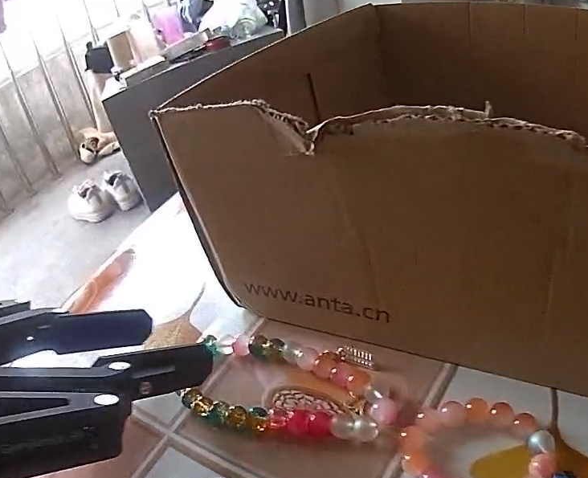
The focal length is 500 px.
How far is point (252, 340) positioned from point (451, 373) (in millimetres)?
91

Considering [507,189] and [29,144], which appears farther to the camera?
[29,144]

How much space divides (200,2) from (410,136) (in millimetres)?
1746

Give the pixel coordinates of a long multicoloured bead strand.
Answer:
(306, 418)

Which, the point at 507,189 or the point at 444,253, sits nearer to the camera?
the point at 507,189

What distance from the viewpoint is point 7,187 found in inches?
82.32

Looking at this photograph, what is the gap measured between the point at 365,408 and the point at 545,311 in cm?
8.0

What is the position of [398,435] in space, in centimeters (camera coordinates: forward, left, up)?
(17.1, -3.8, -7.3)

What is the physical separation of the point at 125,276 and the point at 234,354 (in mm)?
124

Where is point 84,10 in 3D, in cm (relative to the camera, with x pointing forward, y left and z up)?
(209.4, 104.8, 116.3)

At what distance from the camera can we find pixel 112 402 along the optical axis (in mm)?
131

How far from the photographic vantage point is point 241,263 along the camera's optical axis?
226 millimetres

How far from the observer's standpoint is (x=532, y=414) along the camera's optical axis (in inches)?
6.32

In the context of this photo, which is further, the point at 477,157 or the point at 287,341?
the point at 287,341

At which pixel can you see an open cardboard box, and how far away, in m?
(553, 279), 0.139 m

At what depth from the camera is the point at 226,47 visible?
1.354m

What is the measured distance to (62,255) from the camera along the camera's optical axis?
1493 millimetres

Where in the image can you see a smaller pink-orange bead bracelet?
(479,463)

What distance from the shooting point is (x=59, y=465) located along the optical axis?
11.9 cm

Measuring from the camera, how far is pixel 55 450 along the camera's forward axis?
0.118 m
